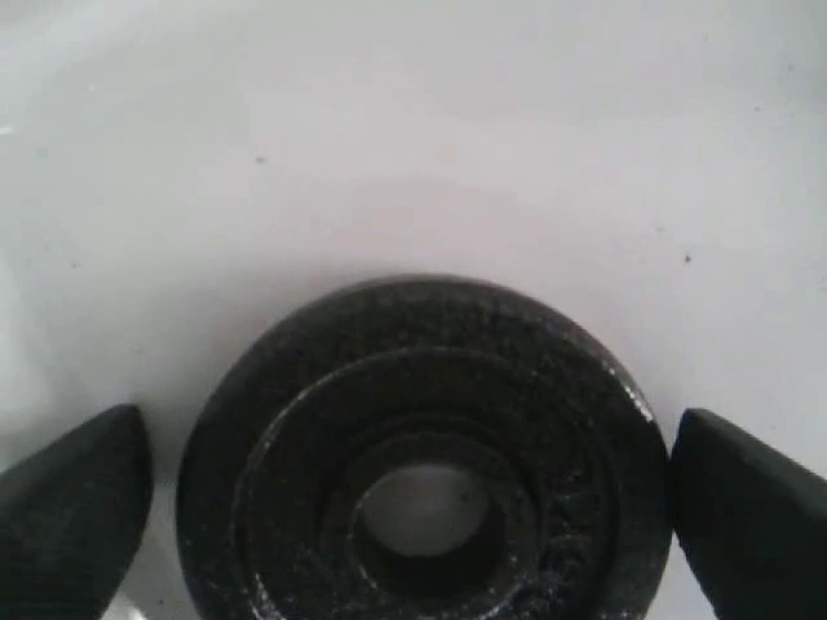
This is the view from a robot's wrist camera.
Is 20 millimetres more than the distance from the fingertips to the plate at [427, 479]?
yes

